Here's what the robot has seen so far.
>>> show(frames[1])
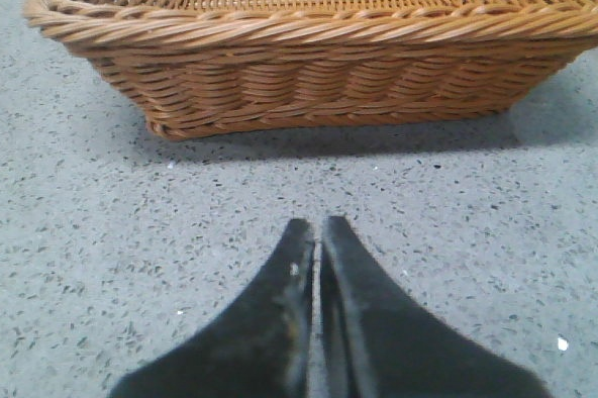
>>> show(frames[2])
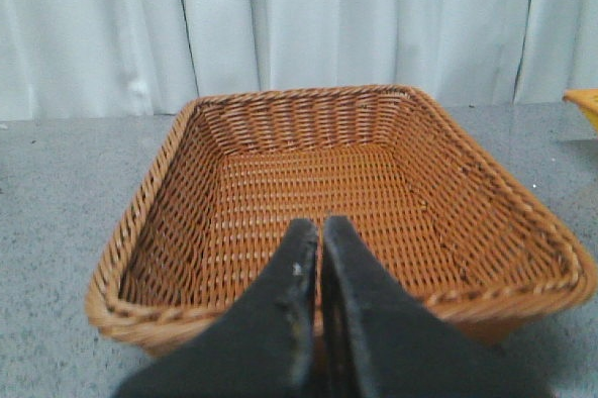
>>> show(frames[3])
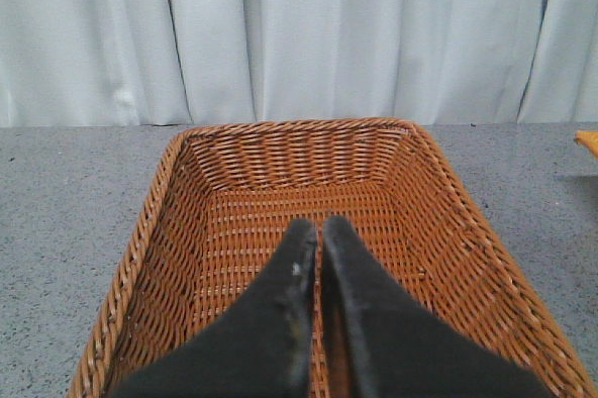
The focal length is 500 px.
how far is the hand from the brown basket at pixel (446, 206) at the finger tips Approx. 28.1 cm.
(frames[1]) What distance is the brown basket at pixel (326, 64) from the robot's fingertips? Approx. 9.6 cm.
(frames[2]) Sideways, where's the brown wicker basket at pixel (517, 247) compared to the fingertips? 11.8 cm to the right.
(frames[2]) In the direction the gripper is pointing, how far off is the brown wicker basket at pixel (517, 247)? Approx. 14.7 cm.
